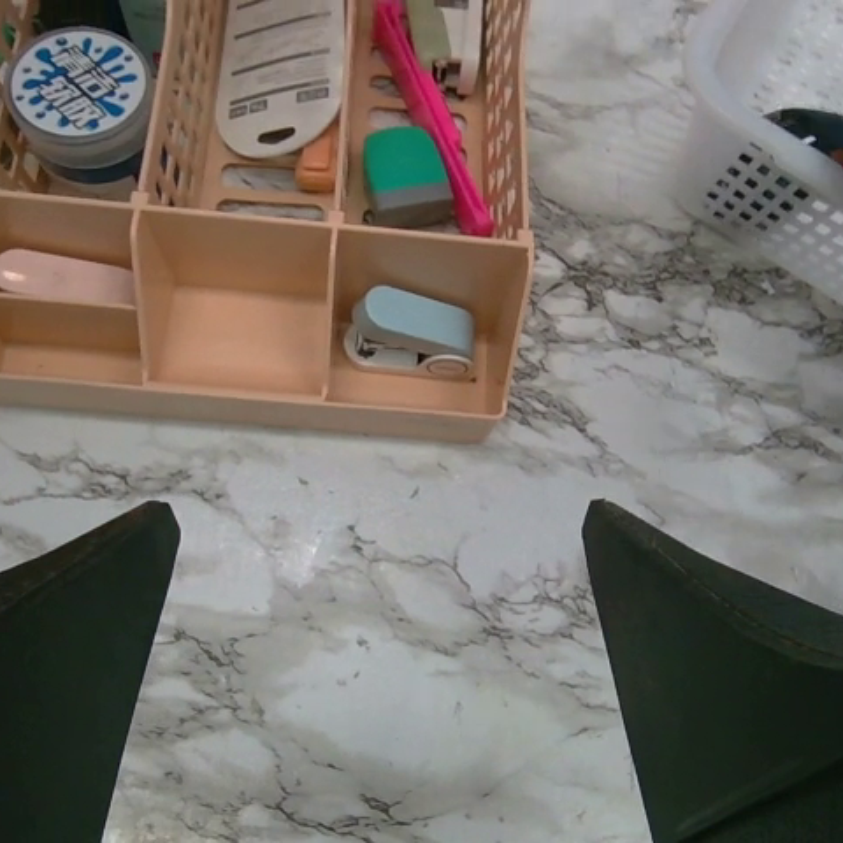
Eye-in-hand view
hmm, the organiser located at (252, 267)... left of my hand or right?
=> Looks like left.
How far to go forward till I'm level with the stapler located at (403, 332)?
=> The stapler located at (403, 332) is 15.6 centimeters ahead.
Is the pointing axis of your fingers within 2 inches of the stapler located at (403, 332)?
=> nope
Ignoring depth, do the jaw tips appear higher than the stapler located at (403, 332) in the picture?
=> Nope.
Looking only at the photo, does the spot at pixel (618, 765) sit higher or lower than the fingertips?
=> In the photo, the spot at pixel (618, 765) appears lower than the fingertips.
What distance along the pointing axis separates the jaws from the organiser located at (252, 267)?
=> Still 17.8 centimeters.
